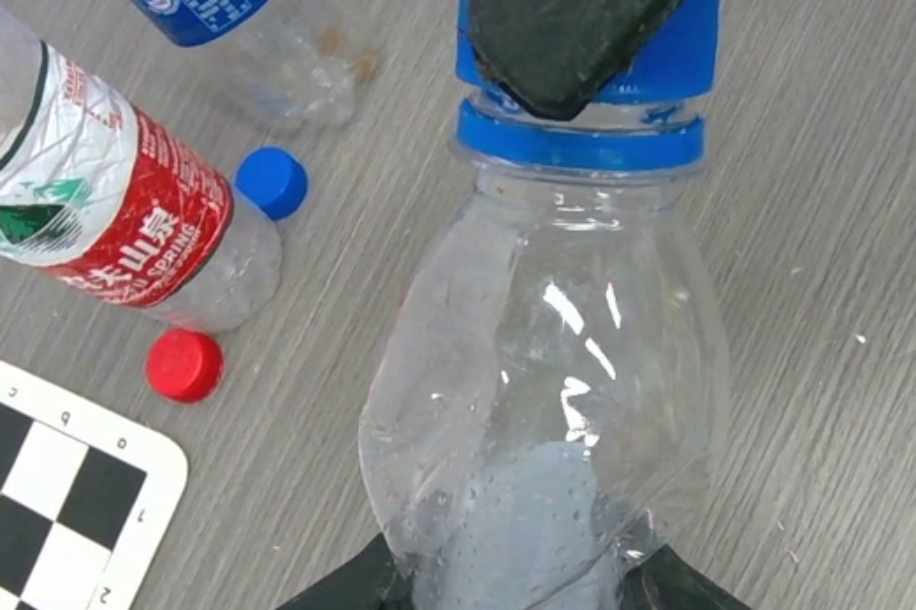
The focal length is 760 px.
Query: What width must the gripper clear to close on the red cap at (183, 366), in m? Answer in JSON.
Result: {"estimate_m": 0.032}
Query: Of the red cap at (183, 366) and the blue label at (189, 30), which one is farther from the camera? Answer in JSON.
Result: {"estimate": "red cap"}
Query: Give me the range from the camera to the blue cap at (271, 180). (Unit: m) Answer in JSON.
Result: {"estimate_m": 0.327}
